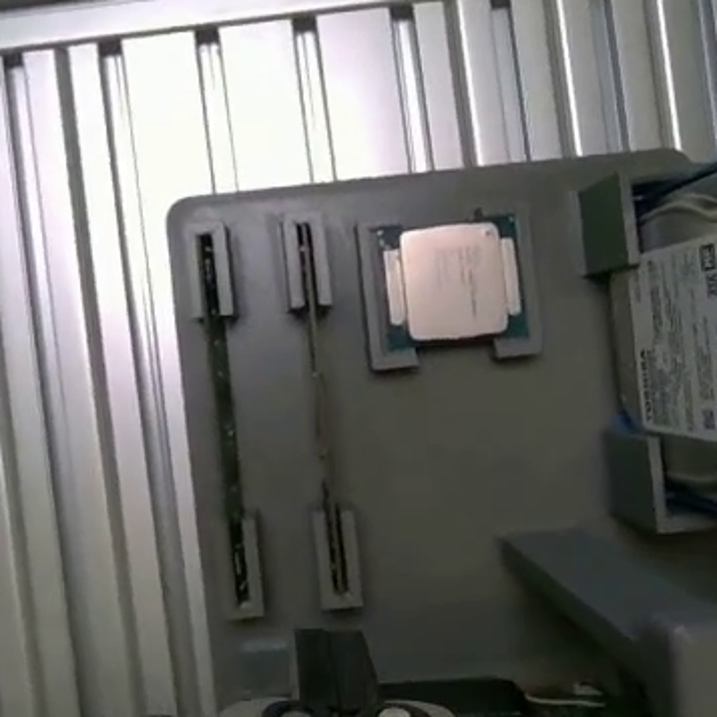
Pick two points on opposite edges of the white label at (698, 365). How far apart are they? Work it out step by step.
Real span ≈ 6.2 cm
Edges: (686, 242), (706, 440)
Apparent span = √((706 - 686)² + (440 - 242)²) = 199 px
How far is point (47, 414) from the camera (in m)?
0.32
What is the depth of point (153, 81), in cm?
31.8
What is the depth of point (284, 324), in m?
0.31
